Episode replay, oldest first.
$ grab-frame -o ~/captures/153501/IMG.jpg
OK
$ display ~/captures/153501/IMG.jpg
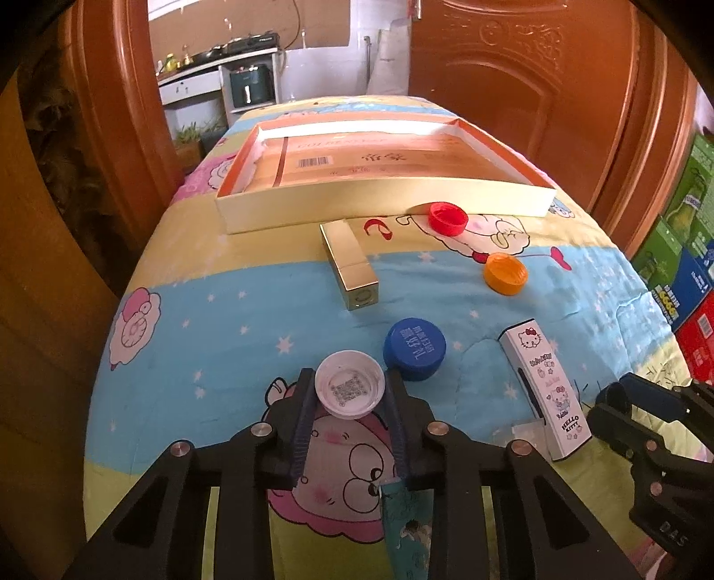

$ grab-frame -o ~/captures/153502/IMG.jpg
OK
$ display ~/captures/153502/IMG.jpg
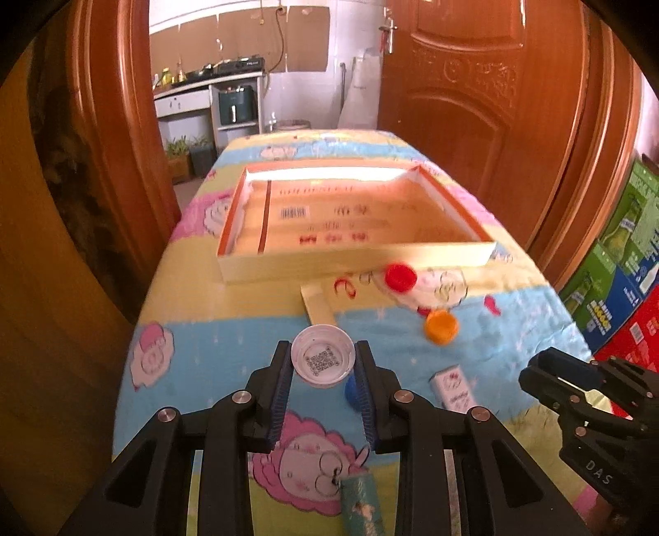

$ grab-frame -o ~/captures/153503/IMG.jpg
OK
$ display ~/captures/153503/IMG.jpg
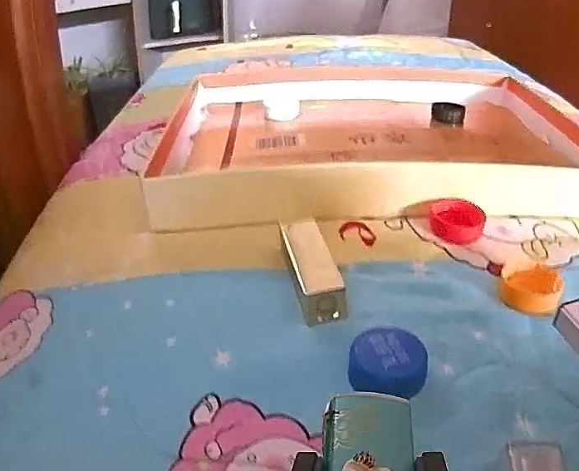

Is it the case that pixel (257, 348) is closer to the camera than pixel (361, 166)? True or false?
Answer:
True
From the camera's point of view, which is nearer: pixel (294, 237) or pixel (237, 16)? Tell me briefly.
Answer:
The closer one is pixel (294, 237).
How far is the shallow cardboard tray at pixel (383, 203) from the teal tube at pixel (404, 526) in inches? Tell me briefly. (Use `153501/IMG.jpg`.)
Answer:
They're about 7.8in apart.
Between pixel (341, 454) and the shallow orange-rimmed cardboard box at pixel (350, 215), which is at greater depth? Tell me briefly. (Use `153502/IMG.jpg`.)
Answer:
My answer is the shallow orange-rimmed cardboard box at pixel (350, 215).
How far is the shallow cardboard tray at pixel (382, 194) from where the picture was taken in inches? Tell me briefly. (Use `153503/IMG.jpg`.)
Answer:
It's about 11.0in away.
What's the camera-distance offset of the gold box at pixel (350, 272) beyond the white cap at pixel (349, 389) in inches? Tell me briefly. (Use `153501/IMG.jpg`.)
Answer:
It's 1.3in farther away.
